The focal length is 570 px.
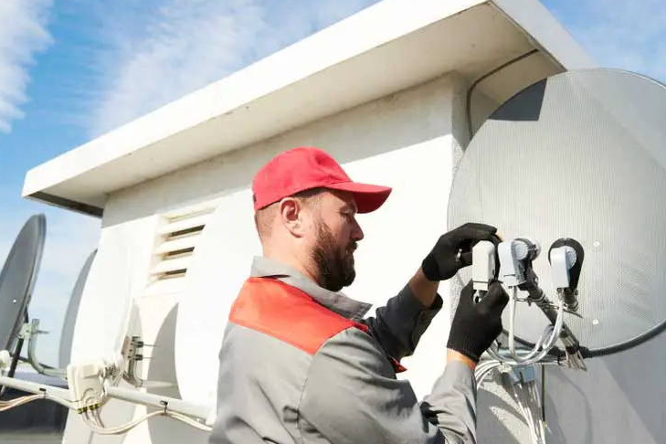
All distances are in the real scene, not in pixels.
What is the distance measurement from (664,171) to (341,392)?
117 centimetres

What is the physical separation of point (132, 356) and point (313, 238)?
2.75m

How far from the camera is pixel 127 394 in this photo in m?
3.04

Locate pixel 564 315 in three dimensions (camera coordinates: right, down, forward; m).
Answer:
(0.67, 0.27, 1.64)

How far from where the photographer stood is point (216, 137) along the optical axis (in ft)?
11.7

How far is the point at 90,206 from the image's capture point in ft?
17.3

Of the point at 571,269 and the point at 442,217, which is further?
the point at 442,217

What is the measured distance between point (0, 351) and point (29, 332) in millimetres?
263

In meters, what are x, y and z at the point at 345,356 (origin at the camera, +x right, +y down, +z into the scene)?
(0.03, 0.27, 1.13)

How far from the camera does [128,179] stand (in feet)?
14.8

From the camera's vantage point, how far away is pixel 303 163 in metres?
1.49

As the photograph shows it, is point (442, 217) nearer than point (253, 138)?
Yes

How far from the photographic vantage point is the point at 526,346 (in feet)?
5.93

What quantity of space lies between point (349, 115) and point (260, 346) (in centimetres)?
199

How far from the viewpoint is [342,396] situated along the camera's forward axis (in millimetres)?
1096

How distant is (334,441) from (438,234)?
1421 millimetres

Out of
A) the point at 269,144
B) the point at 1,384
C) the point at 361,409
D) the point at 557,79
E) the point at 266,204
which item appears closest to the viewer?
the point at 361,409

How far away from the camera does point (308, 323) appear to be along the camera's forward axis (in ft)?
3.93

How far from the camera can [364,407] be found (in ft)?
3.57

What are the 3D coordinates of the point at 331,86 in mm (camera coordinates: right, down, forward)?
(-8, -664, 2792)

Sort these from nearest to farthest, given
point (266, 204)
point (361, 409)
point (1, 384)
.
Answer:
point (361, 409) < point (266, 204) < point (1, 384)

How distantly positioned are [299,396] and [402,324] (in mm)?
727

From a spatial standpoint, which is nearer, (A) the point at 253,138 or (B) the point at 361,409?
(B) the point at 361,409
